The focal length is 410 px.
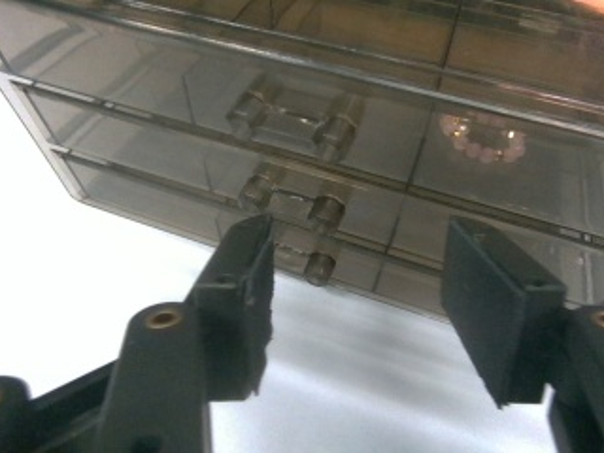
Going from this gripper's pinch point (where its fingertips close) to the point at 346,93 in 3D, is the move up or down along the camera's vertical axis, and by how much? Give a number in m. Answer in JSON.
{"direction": "up", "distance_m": 0.041}

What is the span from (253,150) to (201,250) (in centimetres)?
7.3

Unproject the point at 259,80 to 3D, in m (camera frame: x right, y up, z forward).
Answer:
(-0.012, 0.041, 0.115)

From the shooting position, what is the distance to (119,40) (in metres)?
0.122

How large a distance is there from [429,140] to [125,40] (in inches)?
3.63

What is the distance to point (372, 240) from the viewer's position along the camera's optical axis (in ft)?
0.483

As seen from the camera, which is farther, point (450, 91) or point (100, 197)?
point (100, 197)

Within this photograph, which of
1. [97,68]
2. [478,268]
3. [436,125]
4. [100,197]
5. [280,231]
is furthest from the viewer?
[100,197]

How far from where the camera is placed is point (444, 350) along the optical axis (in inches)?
6.41

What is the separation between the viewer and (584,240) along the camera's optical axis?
0.376 ft

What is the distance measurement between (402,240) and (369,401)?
62 mm

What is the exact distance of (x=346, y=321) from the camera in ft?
0.559

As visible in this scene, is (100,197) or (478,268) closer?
(478,268)

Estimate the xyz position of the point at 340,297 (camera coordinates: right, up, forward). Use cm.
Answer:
(1.7, -3.1, 17.7)

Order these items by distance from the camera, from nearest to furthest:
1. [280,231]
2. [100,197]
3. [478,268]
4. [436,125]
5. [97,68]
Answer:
[478,268] → [436,125] → [97,68] → [280,231] → [100,197]

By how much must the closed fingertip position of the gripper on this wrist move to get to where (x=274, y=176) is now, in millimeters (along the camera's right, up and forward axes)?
(-23, 24, 29)

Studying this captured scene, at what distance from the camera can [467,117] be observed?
0.327ft

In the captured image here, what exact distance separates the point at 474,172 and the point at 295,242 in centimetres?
7.6

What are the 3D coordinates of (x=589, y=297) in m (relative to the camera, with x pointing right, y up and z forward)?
(0.087, -0.021, 0.120)

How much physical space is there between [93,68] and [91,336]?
0.336 ft

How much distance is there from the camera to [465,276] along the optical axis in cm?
8.8

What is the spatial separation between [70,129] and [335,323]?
0.428ft

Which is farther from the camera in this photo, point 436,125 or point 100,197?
point 100,197

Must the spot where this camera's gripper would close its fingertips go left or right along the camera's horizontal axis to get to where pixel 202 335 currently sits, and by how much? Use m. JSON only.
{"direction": "left", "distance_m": 0.031}

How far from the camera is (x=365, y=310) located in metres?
0.173

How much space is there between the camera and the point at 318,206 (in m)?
0.139

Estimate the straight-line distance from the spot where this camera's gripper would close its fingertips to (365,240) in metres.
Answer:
0.038
